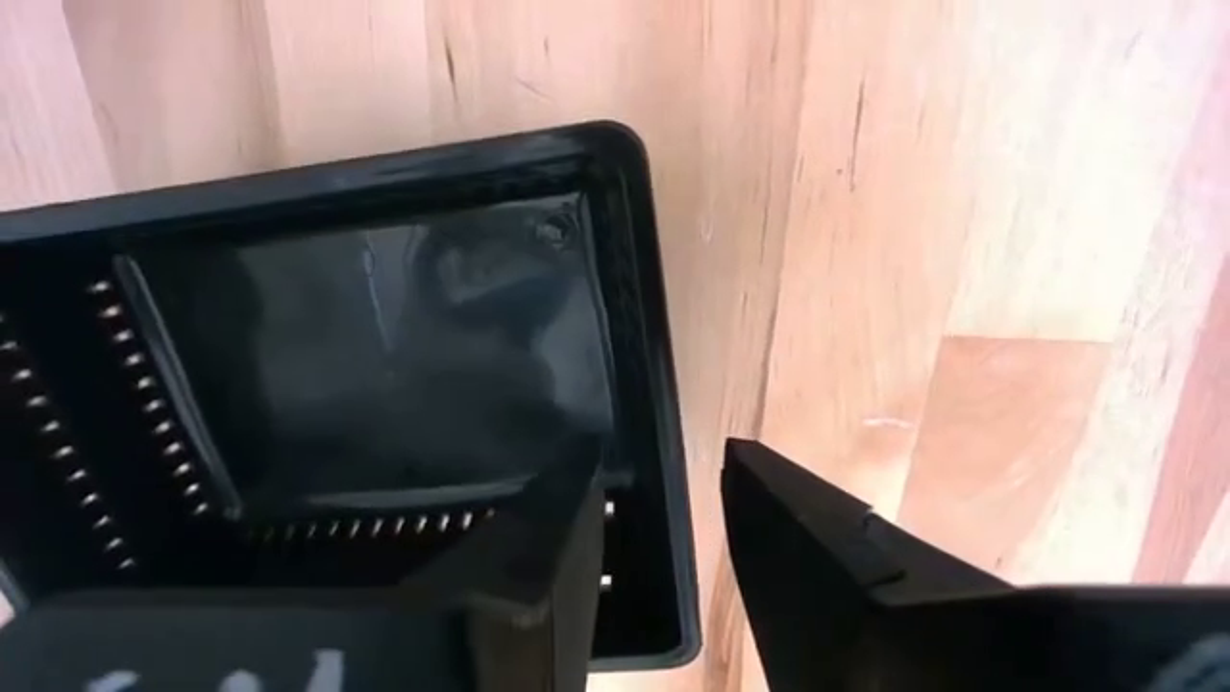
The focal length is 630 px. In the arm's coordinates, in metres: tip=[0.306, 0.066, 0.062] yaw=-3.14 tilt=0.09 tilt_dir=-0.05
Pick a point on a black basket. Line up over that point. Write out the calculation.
Black basket: at (150, 500)
Where the gripper would land: (672, 331)
Error right in the image: about -0.149 m
Error up in the image: about -0.047 m
Image right, in the arm's axes = (cos(yaw), sin(yaw)) = (cos(-3.14), sin(-3.14)) = (-1.000, -0.002)
Image up, in the arm's axes = (-sin(yaw), cos(yaw)) = (0.002, -1.000)
Move = error right * image right + error up * image up = -0.149 * (-1.000, -0.002) + (-0.047) * (0.002, -1.000) = (0.149, 0.047) m
Target = tip + move = (0.306, 0.066) + (0.149, 0.047) = (0.455, 0.113) m
Length of the move = sqrt(0.149^2 + 0.047^2) = 0.156 m
Already lined up (within 0.02 m)? 0.156 >= 0.02, so no
